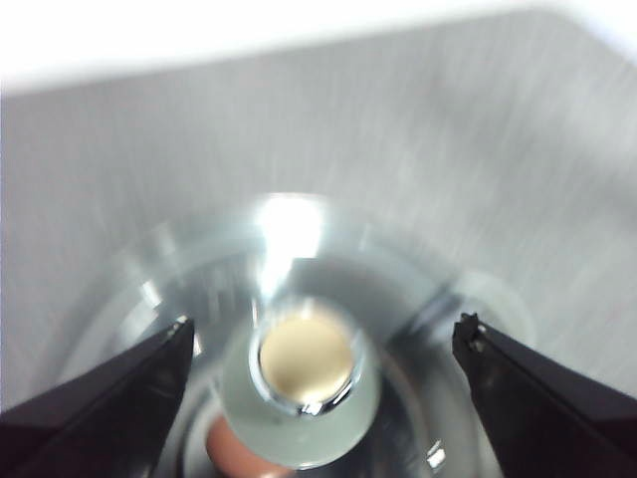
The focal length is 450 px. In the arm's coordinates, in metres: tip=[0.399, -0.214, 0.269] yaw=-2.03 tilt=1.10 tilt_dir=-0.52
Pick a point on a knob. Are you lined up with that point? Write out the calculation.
Knob: pixel (308, 358)
Where the gripper would land, going straight down: (307, 407)
Error right in the picture ≈ -0.001 m
Error up in the picture ≈ 0.017 m
Picture right, in the arm's axes = (cos(yaw), sin(yaw)) = (cos(-2.03), sin(-2.03)) = (-0.443, -0.896)
Picture up, in the arm's axes = (-sin(yaw), cos(yaw)) = (0.896, -0.443)
Move = error right × picture right + error up × picture up = -0.001 × (-0.443, -0.896) + 0.017 × (0.896, -0.443) = (0.016, -0.007) m
Target = tip + move = (0.399, -0.214) + (0.016, -0.007) = (0.415, -0.221) m
Distance to move = √(0.016² + (-0.007)²) = 0.017 m
Lined up (within 0.02 m)? 0.017 < 0.02, so yes
